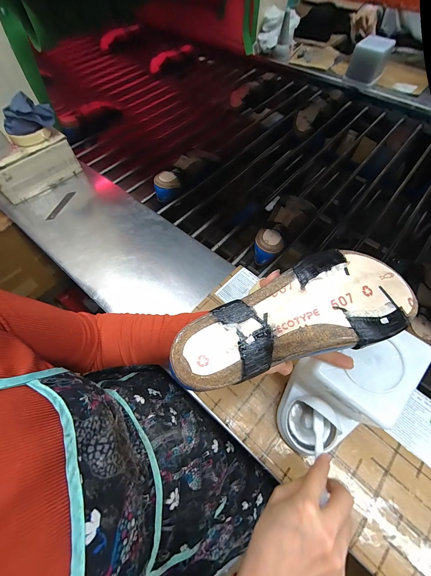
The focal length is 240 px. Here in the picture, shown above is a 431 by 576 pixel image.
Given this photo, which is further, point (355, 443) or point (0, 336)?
point (355, 443)

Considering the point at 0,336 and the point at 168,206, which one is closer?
the point at 0,336

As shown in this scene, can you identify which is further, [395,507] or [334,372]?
[395,507]

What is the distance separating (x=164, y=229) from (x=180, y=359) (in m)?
0.418

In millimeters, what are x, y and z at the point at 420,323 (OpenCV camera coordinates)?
(360, 63, 424)

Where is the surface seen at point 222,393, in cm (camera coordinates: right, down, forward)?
(1.1, 16.3, 37.6)

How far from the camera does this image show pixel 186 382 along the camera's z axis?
0.198 metres

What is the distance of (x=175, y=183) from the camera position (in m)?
0.643

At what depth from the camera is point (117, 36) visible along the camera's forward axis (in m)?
1.175

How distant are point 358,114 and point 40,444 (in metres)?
1.227

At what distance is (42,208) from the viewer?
0.642 m

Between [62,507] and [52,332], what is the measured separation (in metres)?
0.178

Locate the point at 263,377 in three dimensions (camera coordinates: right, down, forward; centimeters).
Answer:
(7.6, 14.2, 38.6)

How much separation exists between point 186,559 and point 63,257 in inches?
21.66

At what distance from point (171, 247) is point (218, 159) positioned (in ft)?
1.255

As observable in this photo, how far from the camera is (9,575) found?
124mm

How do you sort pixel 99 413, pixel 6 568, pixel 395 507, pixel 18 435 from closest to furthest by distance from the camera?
pixel 6 568, pixel 18 435, pixel 99 413, pixel 395 507

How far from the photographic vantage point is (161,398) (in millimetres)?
426

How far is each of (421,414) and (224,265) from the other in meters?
0.395

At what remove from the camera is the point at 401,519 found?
0.990ft

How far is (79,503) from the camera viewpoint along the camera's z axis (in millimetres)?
167

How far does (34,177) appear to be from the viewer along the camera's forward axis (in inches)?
23.29

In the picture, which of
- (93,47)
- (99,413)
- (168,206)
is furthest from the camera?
(93,47)
